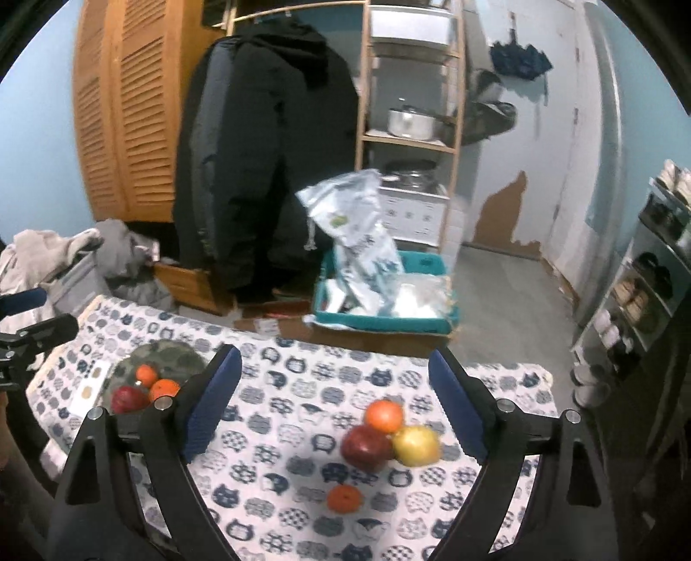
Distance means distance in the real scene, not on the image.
Input: Kindly provide the distance between the point at (116, 207) and the point at (541, 297). Answer in a sentence.
Output: The straight-line distance between the point at (116, 207) and the point at (541, 297) is 85.3 inches.
Input: What depth does the camera see the point at (522, 160) at? Answer in a sentence.
Output: The picture puts the point at (522, 160) at a depth of 46.3 inches.
Input: Compute the depth of the point at (136, 360) in camera coordinates. Answer in a sentence.
Output: From the viewpoint of this photo, the point at (136, 360) is 16.5 inches away.
